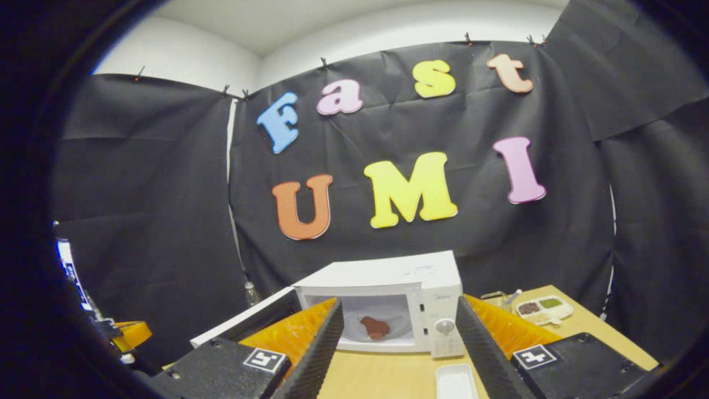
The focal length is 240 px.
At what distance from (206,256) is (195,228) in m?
0.161

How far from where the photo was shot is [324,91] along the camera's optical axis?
106.3cm

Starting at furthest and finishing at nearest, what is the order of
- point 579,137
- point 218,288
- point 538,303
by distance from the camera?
point 218,288 → point 579,137 → point 538,303

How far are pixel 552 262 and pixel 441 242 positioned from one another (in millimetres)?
500

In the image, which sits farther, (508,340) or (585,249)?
(585,249)

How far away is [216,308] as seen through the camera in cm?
88.5

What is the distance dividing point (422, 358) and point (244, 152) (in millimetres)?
1197

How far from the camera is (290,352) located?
0.264 feet

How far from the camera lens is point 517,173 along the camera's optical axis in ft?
2.435

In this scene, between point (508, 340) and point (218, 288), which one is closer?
point (508, 340)

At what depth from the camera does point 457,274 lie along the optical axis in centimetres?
44.3

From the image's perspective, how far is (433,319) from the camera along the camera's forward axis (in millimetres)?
408

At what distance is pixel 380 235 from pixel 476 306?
83.0 cm

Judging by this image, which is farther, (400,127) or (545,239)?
(400,127)

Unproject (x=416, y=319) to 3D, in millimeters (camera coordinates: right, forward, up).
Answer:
(133, 449, -312)

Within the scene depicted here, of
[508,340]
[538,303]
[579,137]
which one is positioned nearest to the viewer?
[508,340]

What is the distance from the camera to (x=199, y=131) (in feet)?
3.395

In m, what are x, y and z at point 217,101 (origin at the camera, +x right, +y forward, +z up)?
(-0.824, 1.069, 0.644)

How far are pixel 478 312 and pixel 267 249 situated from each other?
1.027 metres

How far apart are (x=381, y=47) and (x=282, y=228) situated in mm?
1261

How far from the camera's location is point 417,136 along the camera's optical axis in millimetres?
929

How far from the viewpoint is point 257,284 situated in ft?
3.243

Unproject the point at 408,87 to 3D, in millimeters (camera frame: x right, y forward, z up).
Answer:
(235, 957, 602)
